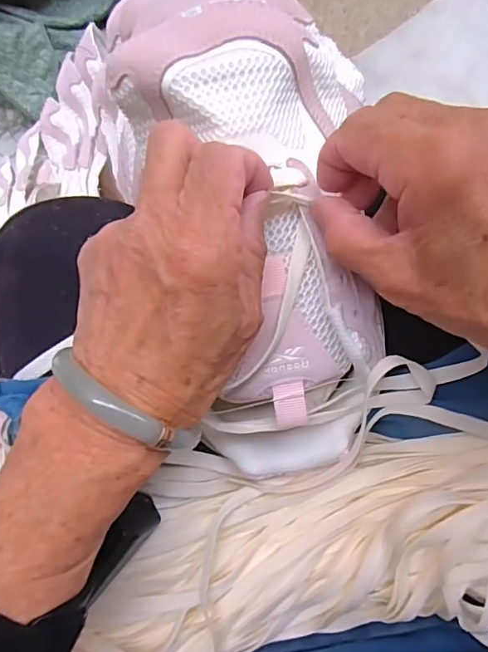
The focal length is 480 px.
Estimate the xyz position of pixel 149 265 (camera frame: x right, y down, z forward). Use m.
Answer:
(-0.032, -0.021, 0.167)

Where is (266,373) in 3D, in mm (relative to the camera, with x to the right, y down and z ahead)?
(11, 22, 228)

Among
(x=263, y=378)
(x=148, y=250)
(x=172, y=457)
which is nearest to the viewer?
(x=148, y=250)

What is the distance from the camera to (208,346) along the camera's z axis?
174 mm

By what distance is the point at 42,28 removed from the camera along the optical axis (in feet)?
1.834

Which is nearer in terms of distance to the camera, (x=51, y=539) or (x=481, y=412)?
(x=51, y=539)

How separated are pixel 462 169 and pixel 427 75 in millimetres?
614

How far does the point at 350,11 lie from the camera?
649 millimetres

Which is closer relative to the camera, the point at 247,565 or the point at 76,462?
the point at 76,462

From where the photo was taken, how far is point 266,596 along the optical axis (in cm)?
25.9

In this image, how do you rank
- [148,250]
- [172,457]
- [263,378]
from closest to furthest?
[148,250]
[263,378]
[172,457]

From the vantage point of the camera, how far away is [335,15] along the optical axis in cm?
65.2

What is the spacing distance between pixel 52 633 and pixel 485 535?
0.640ft

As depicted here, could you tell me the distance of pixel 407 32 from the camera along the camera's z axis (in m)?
0.646

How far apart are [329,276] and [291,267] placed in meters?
0.019

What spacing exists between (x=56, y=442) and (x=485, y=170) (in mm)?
173

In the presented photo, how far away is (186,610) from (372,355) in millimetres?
170

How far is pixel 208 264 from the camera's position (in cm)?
16.2

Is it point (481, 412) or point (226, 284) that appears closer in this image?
point (226, 284)

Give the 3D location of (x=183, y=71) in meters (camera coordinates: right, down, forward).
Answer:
(-0.025, -0.108, 0.204)

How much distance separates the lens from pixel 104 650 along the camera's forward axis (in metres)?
0.258

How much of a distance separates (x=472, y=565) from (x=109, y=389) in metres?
0.201

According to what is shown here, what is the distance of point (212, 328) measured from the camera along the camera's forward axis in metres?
0.172
